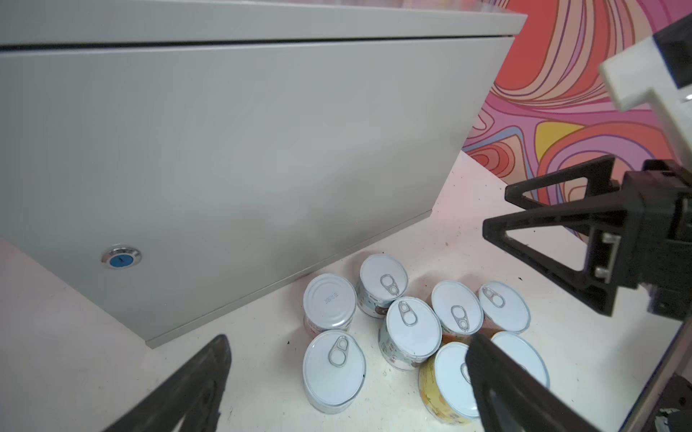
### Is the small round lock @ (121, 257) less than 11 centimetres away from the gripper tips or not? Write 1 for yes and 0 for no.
0

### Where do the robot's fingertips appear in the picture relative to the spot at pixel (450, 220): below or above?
below

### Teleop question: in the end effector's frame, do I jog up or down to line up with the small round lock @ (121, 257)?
down

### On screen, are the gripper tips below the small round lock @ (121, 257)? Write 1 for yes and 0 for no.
1

